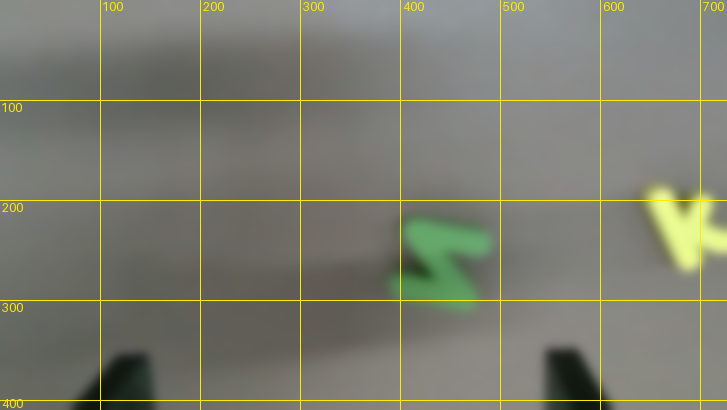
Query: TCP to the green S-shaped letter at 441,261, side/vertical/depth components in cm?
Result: Right 2.8 centimeters, up 0.2 centimeters and forward 7.0 centimeters
